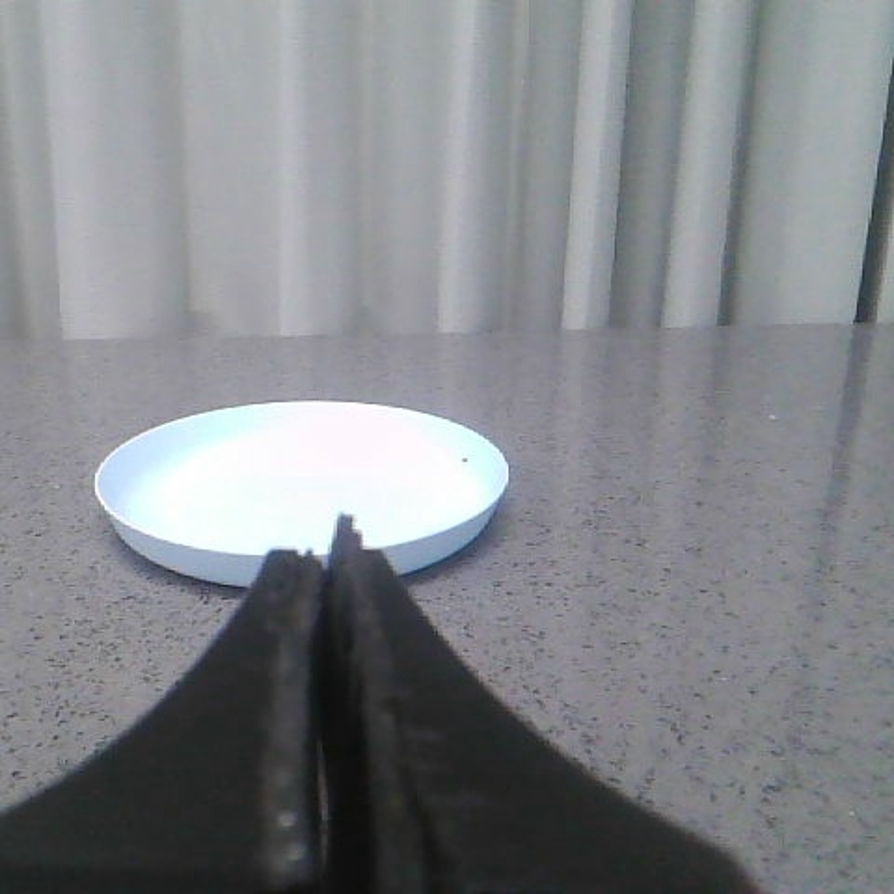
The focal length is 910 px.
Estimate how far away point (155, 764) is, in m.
0.069
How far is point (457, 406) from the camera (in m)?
0.571
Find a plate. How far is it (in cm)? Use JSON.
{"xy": [302, 485], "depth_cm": 44.6}
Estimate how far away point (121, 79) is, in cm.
69.7
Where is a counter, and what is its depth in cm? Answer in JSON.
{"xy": [701, 615], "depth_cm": 32.6}
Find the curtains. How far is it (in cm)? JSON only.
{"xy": [291, 170], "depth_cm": 71.0}
